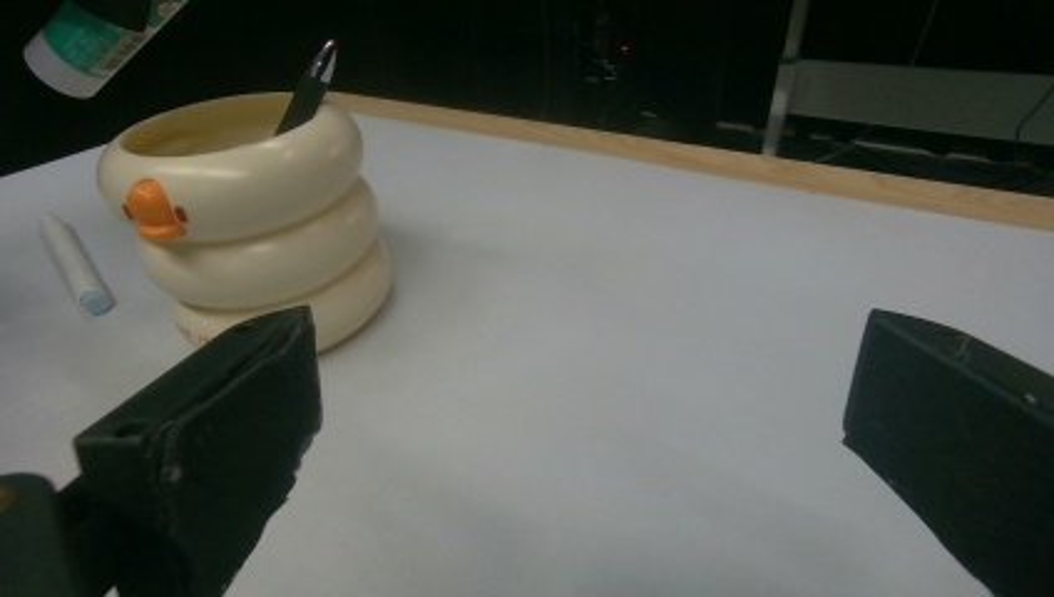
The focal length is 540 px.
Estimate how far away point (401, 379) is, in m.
0.237
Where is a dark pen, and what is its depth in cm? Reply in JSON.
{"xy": [307, 85], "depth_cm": 20.8}
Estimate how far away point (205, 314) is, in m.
0.226
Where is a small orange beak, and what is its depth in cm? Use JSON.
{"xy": [155, 205], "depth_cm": 18.6}
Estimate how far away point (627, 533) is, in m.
0.174
